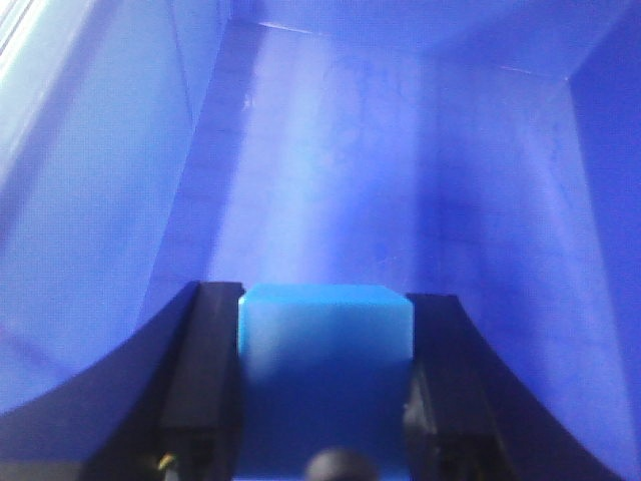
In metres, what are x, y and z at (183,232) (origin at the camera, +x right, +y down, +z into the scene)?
(-0.084, 0.010, 0.328)

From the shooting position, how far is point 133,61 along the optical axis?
23.5 centimetres

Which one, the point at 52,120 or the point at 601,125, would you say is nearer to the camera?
the point at 52,120

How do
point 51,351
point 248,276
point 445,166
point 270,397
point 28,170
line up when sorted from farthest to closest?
point 445,166
point 248,276
point 51,351
point 28,170
point 270,397

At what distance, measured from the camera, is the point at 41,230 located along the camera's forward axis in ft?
0.576

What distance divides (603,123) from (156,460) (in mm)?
422

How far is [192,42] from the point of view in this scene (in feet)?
1.081

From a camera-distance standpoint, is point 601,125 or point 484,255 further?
point 601,125

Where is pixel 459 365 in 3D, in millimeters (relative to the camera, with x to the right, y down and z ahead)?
(26, 26, 88)

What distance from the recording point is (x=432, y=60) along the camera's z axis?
44.4 cm

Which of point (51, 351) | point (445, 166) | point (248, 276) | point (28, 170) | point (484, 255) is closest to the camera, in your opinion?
point (28, 170)

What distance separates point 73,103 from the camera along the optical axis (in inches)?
7.26

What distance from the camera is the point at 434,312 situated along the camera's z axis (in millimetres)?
105

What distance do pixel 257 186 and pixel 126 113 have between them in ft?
0.430

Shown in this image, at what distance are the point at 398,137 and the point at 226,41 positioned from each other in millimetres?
166

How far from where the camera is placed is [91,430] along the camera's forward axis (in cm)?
6.0

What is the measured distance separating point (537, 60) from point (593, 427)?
0.301m

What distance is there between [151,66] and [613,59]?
13.98 inches

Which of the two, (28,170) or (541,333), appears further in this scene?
(541,333)

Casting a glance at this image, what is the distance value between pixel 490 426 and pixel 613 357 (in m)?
0.313

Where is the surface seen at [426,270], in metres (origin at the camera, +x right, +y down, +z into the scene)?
(0.080, 0.036, 0.340)

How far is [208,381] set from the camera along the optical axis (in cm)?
8.3

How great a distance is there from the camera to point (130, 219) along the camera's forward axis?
0.859ft
